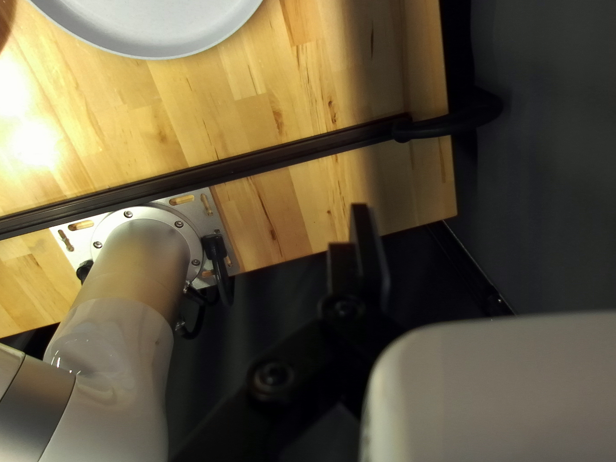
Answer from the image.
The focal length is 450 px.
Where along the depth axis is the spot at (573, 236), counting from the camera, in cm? 48.4
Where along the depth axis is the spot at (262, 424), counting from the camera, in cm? 8.7
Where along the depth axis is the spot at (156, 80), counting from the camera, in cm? 45.8
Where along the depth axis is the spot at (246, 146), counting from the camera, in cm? 50.1
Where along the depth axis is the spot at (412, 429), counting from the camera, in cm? 6.4
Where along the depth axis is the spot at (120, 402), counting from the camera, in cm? 31.0
